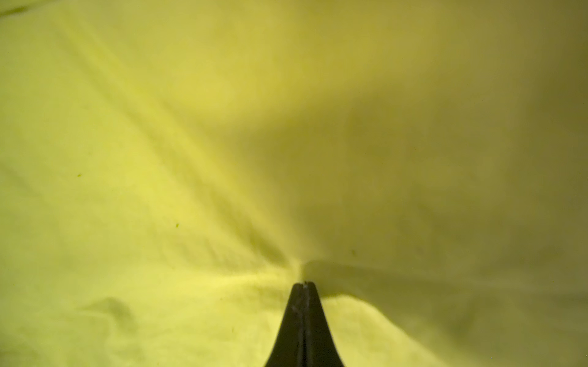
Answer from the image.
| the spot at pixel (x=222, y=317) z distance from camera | 0.116 meters. |
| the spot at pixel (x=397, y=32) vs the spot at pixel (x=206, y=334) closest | The spot at pixel (x=397, y=32). |
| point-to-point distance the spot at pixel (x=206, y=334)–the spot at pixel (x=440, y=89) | 0.160 meters. |
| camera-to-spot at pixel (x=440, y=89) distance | 0.078 meters. |
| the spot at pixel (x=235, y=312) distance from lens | 0.116 meters. |
